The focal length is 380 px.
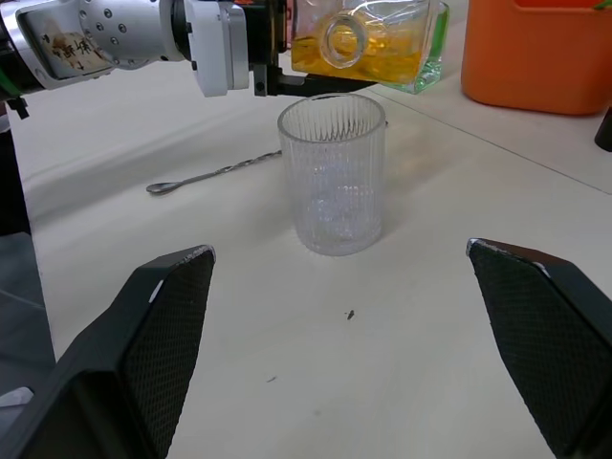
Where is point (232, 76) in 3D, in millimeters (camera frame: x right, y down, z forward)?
(-44, -91, 225)

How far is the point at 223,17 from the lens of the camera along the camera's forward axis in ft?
0.68

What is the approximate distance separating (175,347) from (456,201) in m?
0.28

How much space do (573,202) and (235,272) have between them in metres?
0.27

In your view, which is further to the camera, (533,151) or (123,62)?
(533,151)

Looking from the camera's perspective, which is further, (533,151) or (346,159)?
(533,151)

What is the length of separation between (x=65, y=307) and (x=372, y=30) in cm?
27.8

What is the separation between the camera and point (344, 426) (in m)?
0.19

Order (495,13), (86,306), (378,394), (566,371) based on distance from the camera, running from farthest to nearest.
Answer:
(495,13) → (86,306) → (378,394) → (566,371)

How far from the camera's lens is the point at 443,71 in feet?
1.62

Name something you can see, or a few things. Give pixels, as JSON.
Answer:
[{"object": "ribbed clear glass", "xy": [333, 171]}]

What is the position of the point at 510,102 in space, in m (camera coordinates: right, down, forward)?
(0.219, -0.134, 0.395)

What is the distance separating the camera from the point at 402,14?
221mm

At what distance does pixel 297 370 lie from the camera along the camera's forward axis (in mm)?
214

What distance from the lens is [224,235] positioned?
30.3 centimetres

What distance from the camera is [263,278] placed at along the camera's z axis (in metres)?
0.27

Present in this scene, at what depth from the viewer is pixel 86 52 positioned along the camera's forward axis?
0.26 meters
